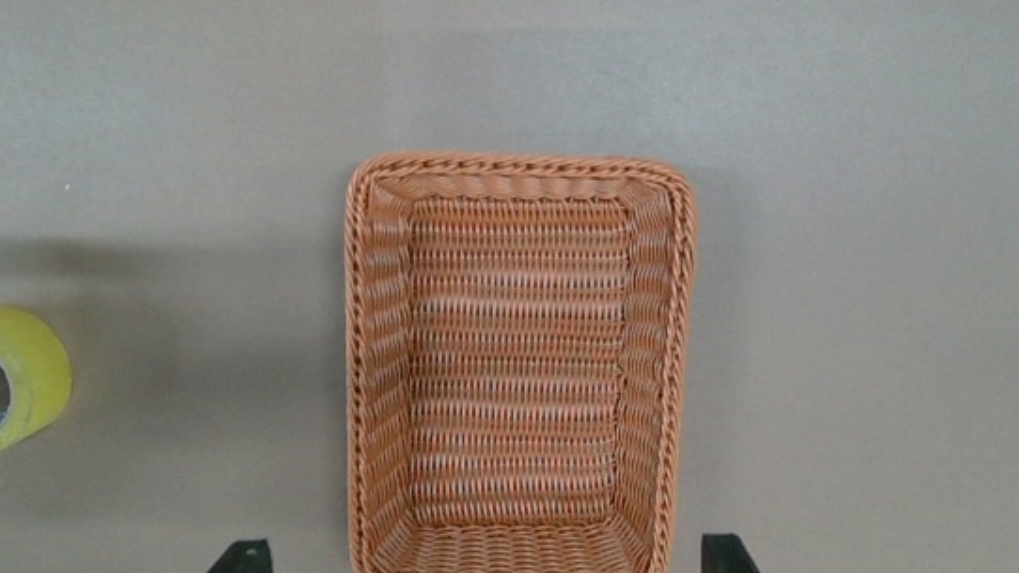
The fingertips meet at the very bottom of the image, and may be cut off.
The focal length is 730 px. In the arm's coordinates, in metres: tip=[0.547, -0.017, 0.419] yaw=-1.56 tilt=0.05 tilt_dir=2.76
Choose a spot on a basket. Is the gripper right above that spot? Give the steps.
Basket: at (521, 282)
Where the gripper would land: (528, 274)
Error right in the picture ≈ -0.005 m
Error up in the picture ≈ -0.007 m
Picture right, in the arm's axes = (cos(yaw), sin(yaw)) = (cos(-1.56), sin(-1.56)) = (0.011, -1.000)
Picture up, in the arm's axes = (-sin(yaw), cos(yaw)) = (1.000, 0.011)
Move = error right × picture right + error up × picture up = -0.005 × (0.011, -1.000) + (-0.007) × (1.000, 0.011) = (-0.007, 0.005) m
New position = tip + move = (0.547, -0.017) + (-0.007, 0.005) = (0.540, -0.012) m
Distance to move = √((-0.007)² + 0.005²) = 0.009 m
Lined up (within 0.02 m)? 0.009 < 0.02, so yes
